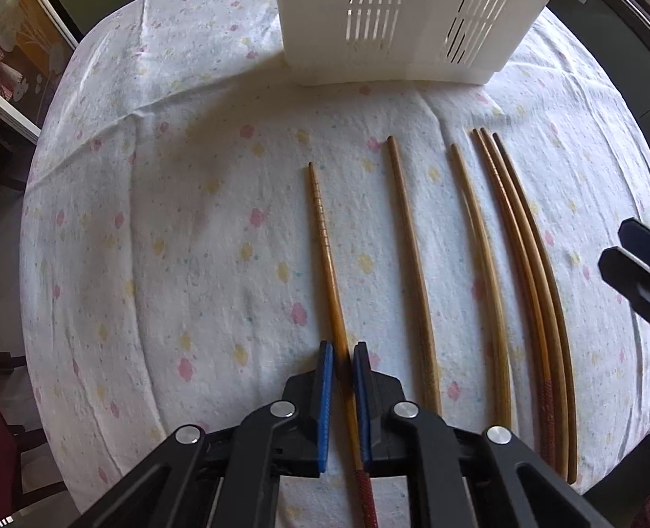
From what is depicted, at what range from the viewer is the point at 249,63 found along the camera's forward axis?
6.23 inches

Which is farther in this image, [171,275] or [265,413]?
[171,275]

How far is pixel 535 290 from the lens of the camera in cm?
12.9

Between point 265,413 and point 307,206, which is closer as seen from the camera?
point 265,413

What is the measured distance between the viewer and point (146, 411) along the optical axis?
12.1 centimetres

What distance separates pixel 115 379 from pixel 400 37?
23.1 cm

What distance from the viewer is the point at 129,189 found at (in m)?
0.143

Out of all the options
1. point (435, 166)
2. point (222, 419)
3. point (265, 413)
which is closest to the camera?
point (265, 413)

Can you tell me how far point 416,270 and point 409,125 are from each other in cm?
8.0

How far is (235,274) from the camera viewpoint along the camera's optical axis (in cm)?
13.3

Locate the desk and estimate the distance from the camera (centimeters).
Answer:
(146, 252), 13.6 centimeters

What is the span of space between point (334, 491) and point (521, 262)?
5.90 inches

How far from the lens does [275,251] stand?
0.443ft

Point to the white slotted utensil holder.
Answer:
(410, 22)

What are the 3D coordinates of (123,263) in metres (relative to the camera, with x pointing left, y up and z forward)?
(0.108, 0.001, 0.135)

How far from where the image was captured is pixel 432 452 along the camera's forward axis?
0.059 metres

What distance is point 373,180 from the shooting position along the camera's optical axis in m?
0.141

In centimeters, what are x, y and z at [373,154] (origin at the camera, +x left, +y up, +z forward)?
(-2.4, 5.5, 14.4)

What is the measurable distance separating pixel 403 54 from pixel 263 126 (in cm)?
8.7
